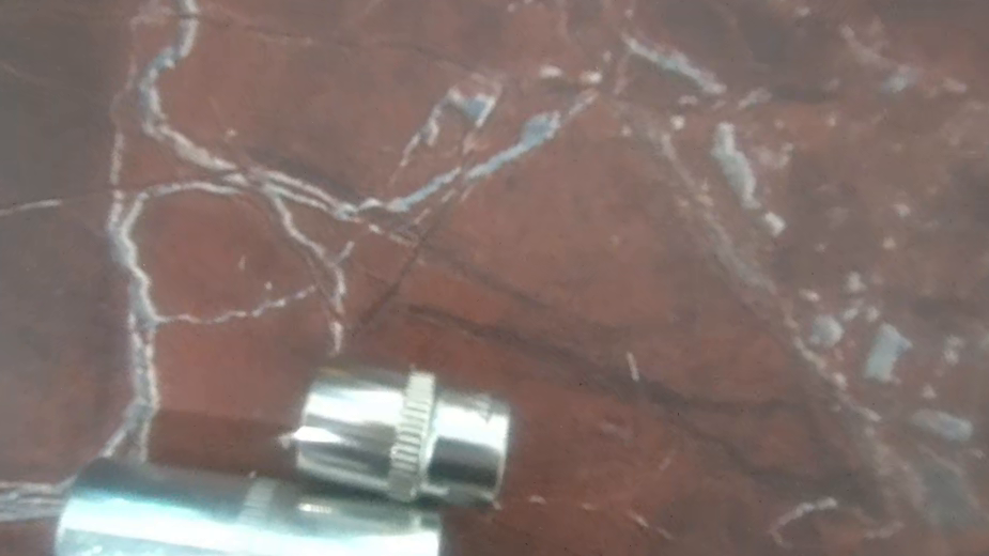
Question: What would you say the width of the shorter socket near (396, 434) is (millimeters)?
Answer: 15 mm

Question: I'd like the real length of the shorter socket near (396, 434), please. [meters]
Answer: 0.026 m

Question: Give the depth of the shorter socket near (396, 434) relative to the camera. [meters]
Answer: 0.089 m

